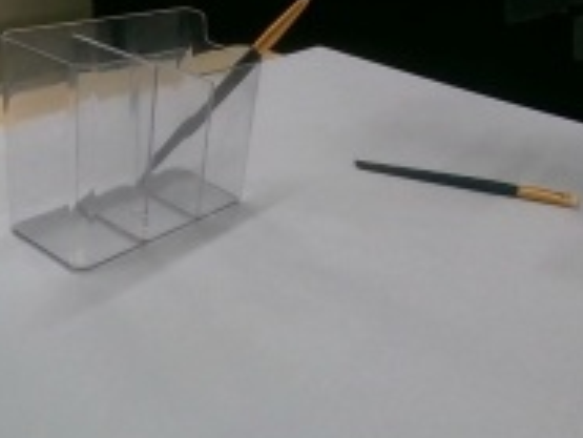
Q: distance between the point at (578, 282) and the point at (121, 187)? (Unit: centimeters) Reply in plain English.

25.0 cm or so.

How far away from the viewer does the point at (354, 64) sit? (Unit: centimeters) Reply in plain English.

The point at (354, 64) sits about 72.1 cm away.

Is the point at (578, 282) further away from the camera than the point at (51, 304)? (Y/N)

Y

Measure the point at (51, 304) to the point at (354, 64), straight line. (Unit: centimeters) Reply in plain English.

That's roughly 49.9 cm.

What distance separates the point at (89, 234) from the point at (461, 326)? (Unit: centimeters) Reply in plain English.

I get 18.0 cm.

Depth of the point at (89, 234) from the viewer? (Unit: centimeters) Reply in plain English.

The camera is 31.5 cm from the point at (89, 234).

